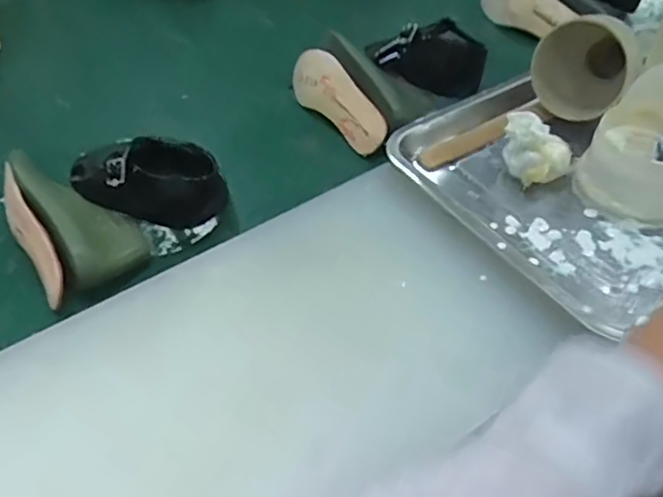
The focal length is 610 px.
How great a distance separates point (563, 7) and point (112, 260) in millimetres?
600

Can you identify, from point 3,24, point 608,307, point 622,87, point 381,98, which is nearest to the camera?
point 608,307

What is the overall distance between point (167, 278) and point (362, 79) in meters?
0.32

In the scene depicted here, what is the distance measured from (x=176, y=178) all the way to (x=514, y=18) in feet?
1.75

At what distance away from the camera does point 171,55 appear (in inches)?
31.21

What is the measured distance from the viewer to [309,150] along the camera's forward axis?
66.3 cm

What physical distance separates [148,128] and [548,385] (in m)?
0.62

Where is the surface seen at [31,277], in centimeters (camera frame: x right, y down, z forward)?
(-27.2, 2.6, 55.0)

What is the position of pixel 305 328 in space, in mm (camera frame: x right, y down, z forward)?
(-20, 59, 451)

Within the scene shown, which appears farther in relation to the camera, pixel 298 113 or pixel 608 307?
pixel 298 113

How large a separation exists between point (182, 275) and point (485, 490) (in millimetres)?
329

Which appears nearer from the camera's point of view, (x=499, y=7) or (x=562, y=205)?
(x=562, y=205)

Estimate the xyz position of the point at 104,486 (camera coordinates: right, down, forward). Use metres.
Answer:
(-0.146, 0.154, 0.391)

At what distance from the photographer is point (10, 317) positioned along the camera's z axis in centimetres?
52.1

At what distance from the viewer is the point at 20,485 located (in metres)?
0.39

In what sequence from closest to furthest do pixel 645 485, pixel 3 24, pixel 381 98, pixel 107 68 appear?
pixel 645 485 < pixel 381 98 < pixel 107 68 < pixel 3 24

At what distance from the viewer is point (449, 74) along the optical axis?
69.7cm

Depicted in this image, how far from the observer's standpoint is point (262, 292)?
1.523ft

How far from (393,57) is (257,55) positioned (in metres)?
0.22

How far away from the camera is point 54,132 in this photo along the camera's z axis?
73.6 cm

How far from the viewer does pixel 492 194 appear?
0.52m

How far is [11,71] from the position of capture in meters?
0.81

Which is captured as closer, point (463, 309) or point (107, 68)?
point (463, 309)
